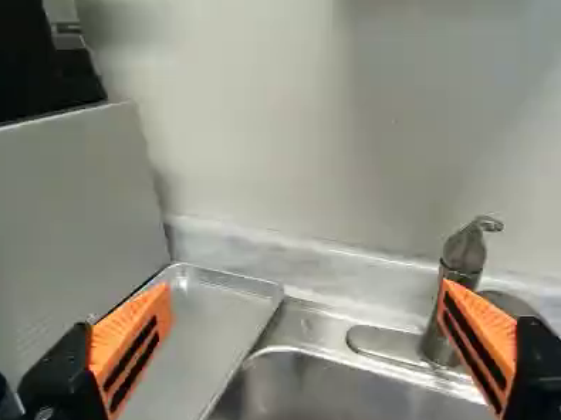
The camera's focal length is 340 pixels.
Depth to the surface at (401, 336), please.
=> 48.8 cm.
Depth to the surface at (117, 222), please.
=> 52.5 cm.
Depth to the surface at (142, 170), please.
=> 55.6 cm.
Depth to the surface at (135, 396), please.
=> 43.4 cm.
